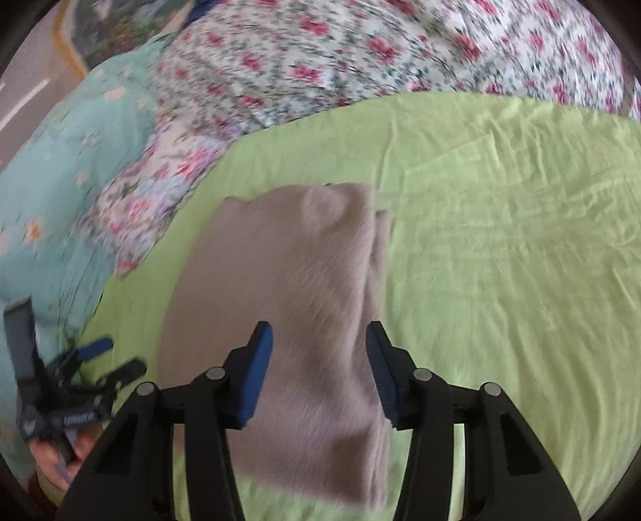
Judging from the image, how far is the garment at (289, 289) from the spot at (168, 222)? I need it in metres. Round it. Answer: roughly 0.46 m
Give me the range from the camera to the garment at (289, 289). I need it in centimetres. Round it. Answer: roughly 19 cm
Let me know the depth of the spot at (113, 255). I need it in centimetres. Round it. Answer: roughly 48 cm
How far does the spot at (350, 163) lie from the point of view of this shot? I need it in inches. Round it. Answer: roughly 12 in
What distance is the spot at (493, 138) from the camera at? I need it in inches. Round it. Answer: roughly 9 in
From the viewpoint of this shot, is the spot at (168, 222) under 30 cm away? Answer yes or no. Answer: no
